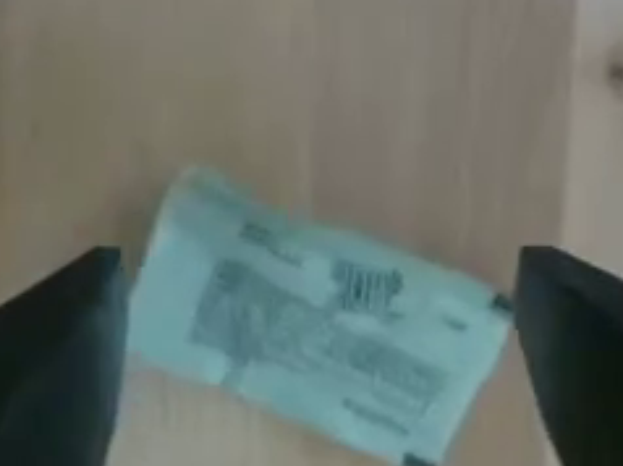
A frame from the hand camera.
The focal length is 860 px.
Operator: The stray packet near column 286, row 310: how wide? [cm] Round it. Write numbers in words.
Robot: Three centimetres.
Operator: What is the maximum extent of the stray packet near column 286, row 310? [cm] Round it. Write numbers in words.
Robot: Six centimetres.
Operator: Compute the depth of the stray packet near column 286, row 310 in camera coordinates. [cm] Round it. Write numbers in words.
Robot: Thirteen centimetres.
